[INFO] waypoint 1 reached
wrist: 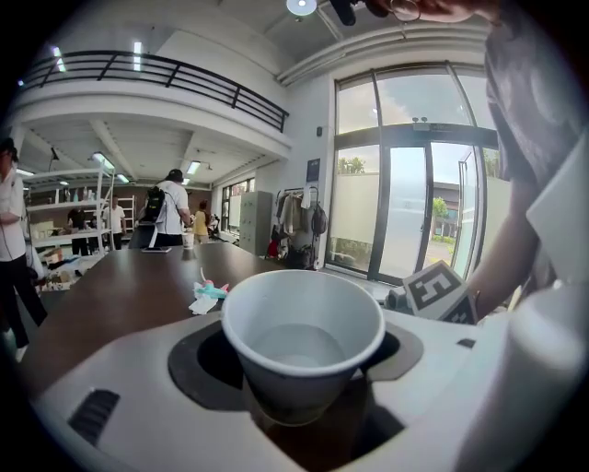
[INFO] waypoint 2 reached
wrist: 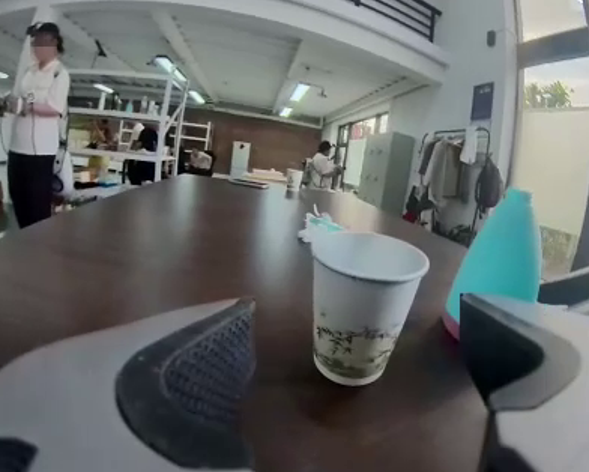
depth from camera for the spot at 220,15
5 feet
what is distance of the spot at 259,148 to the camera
17 feet
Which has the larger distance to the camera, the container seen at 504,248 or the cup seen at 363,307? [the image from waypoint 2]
the container
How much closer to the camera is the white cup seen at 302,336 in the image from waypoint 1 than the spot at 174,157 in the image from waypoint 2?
8 feet
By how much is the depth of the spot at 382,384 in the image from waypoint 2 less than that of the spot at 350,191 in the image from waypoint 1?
7 feet
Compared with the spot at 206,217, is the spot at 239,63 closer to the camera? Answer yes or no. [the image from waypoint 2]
no
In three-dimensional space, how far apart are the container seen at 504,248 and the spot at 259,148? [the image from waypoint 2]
19 feet
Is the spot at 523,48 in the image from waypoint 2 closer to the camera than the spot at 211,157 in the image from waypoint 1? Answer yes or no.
yes
